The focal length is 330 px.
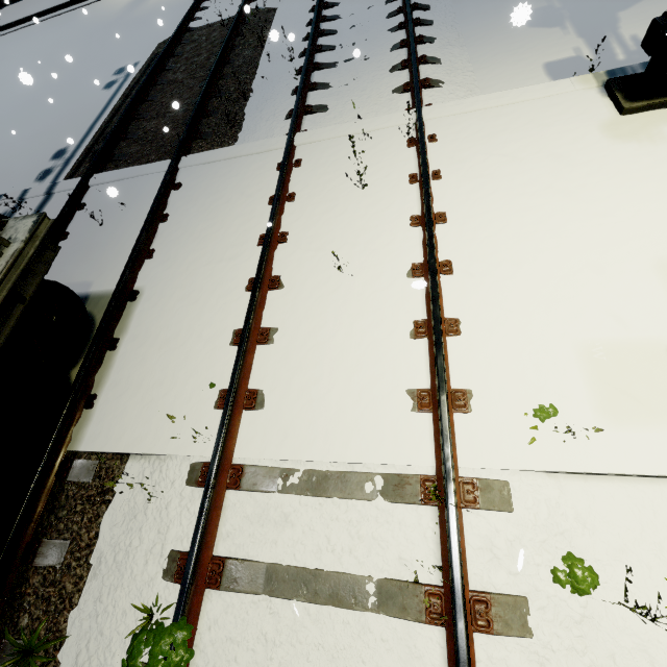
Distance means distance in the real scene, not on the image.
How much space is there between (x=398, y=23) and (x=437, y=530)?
9.08 metres

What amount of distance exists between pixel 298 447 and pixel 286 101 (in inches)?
259

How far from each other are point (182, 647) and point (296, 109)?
23.4 feet

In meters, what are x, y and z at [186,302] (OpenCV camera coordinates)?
(-1.98, -0.41, 4.47)

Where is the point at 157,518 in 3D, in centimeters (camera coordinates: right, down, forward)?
(-171, 180, 324)

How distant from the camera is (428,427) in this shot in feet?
9.82

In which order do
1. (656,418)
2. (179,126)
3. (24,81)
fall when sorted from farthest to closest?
(179,126)
(24,81)
(656,418)

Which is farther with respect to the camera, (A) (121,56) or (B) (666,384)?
(A) (121,56)

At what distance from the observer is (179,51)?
9.59 metres

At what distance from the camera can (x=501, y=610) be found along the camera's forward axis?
231 centimetres

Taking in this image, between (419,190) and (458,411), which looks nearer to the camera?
(458,411)

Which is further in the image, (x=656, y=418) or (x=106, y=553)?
(x=106, y=553)

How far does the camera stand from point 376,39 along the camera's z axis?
697 centimetres

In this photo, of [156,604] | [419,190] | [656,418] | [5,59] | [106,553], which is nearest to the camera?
[656,418]

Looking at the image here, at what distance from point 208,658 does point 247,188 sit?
18.5 feet

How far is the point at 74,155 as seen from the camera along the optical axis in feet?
26.9

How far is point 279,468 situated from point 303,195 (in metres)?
3.78

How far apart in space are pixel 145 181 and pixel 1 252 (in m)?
3.57

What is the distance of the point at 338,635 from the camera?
2504mm

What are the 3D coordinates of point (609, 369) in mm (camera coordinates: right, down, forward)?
(2375, 310, 2873)

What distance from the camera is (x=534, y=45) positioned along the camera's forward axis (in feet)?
19.3

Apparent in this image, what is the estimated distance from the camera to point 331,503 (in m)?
2.95

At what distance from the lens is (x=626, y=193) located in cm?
367
